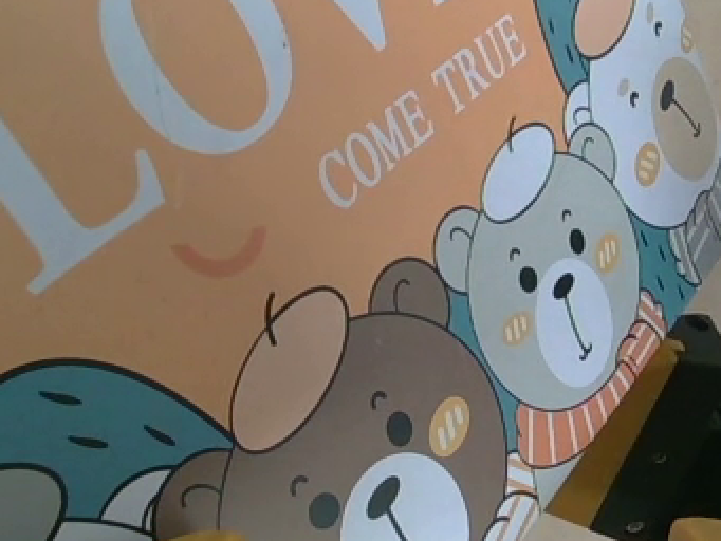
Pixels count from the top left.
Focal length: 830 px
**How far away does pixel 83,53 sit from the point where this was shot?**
Looks like 89 millimeters.

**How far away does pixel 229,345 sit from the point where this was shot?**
Looks like 101 millimeters.

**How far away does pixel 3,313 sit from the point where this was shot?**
Looks like 85 millimeters.

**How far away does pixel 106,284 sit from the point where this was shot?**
Looks like 91 millimeters.

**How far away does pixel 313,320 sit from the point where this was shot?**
Looks like 108 millimeters.

